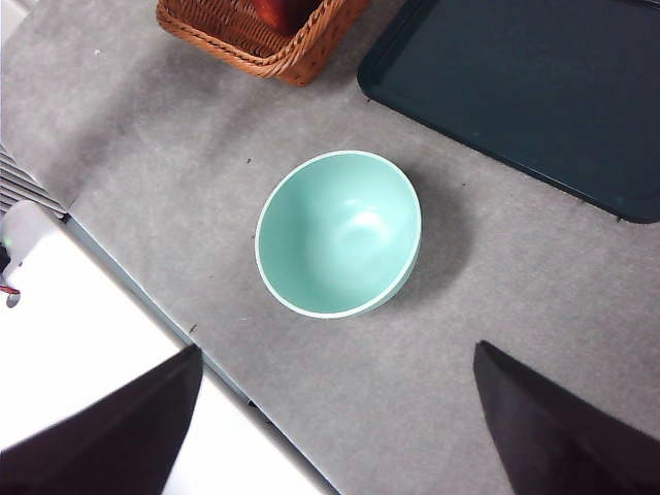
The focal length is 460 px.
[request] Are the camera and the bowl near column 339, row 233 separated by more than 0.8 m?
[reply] no
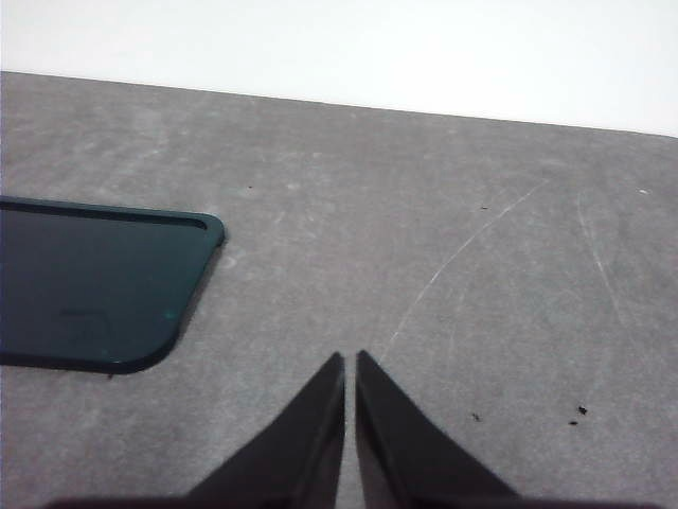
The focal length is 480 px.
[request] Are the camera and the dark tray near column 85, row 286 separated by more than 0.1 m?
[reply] yes
